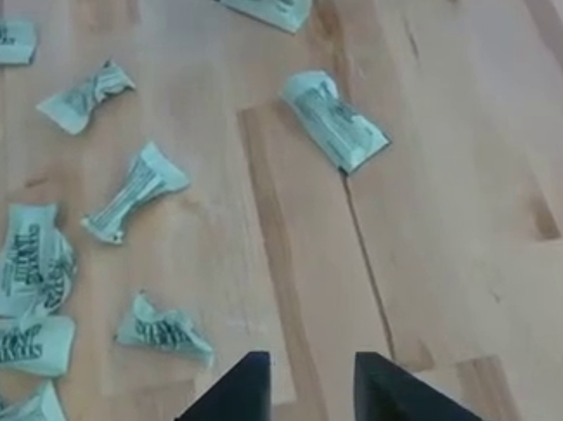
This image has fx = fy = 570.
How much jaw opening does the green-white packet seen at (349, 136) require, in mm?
It measures about 24mm.

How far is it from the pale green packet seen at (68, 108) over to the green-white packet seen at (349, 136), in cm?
Just about 15.1cm.

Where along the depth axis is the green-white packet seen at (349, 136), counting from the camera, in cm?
Looks like 28.0cm.

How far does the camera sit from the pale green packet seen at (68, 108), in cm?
That's 30.2cm.

